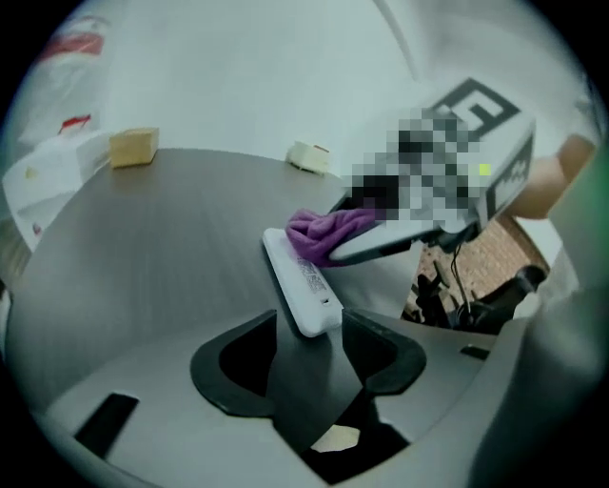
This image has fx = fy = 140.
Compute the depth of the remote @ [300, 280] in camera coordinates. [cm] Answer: 12.8
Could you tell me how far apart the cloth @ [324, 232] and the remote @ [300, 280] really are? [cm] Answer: 5.0
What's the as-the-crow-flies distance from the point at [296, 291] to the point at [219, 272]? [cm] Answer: 7.5
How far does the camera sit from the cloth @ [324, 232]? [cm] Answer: 12.7
